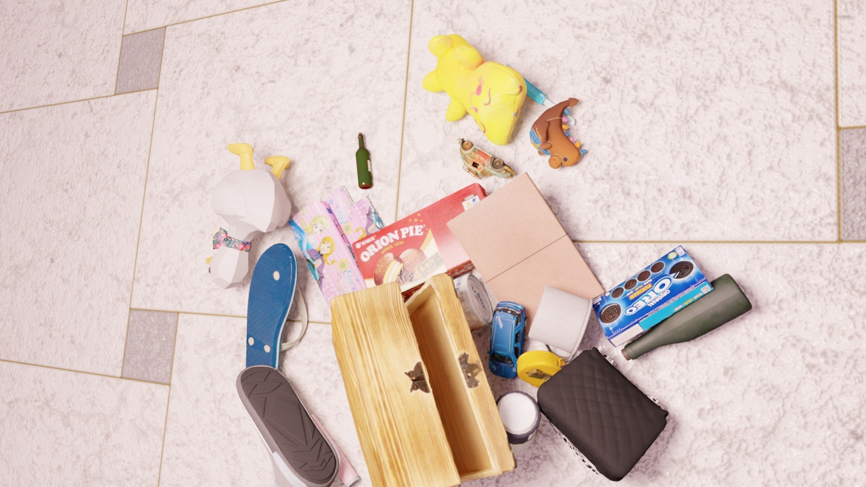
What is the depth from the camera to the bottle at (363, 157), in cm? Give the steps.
Edge pixels: (360, 132), (365, 189)
Real size across the view ≈ 10.2 cm
Size in the image = sqrt((365 - 360)^2 + (189 - 132)^2) = 57 px
Focal length ≈ 620 px
Distance = focal length * real size / size in the image = 620 * 10.2 / 57 = 110.9 cm
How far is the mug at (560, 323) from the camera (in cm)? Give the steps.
Edge pixels: (572, 293), (550, 351)
Real size across the view ≈ 8.8 cm
Size in the image = sqrt((572 - 550)^2 + (351 - 293)^2) = 62 px
Distance = focal length * real size / size in the image = 620 * 8.8 / 62 = 88.0 cm
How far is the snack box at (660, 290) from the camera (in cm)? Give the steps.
Edge pixels: (601, 328), (698, 266)
Real size across the view ≈ 15.6 cm
Size in the image = sqrt((698 - 601)^2 + (328 - 266)^2) = 115 px
Distance = focal length * real size / size in the image = 620 * 15.6 / 115 = 84.1 cm
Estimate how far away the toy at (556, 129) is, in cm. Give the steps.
Edge pixels: (558, 103), (557, 169)
Real size across the view ≈ 10.0 cm
Size in the image = sqrt((558 - 557)^2 + (169 - 103)^2) = 66 px
Distance = focal length * real size / size in the image = 620 * 10.0 / 66 = 93.9 cm
